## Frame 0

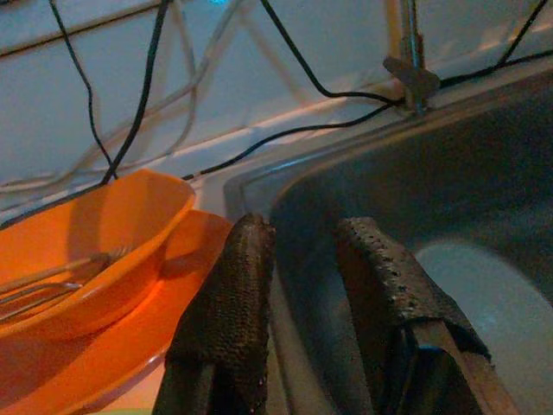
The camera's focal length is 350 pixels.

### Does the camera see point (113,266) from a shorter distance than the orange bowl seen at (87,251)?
yes

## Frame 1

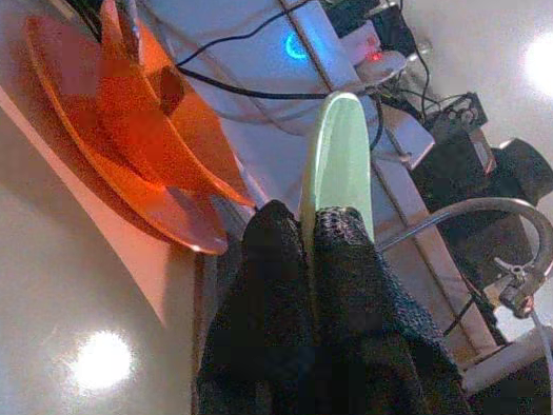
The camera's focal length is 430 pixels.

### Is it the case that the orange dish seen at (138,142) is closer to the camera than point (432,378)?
no

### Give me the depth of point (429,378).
about 62 mm

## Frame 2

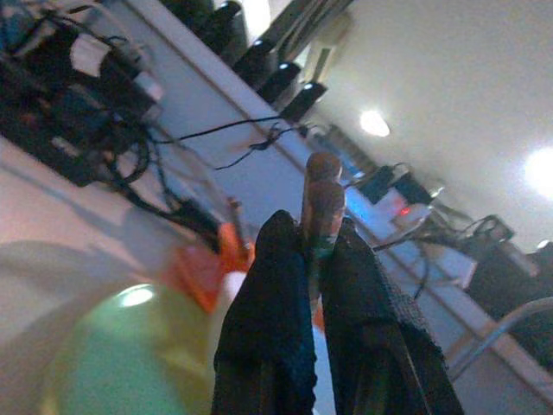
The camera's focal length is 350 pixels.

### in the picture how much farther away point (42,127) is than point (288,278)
about 245 mm

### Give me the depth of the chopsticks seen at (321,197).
about 74 mm

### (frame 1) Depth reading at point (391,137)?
about 571 mm

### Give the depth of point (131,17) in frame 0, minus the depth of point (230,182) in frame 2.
-241 mm

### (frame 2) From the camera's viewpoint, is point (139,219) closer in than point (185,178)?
yes

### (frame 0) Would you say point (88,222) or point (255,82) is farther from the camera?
point (255,82)

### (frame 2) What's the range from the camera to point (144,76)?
about 511 mm

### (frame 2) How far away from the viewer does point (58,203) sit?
about 279 mm

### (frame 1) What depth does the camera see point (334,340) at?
about 62 mm

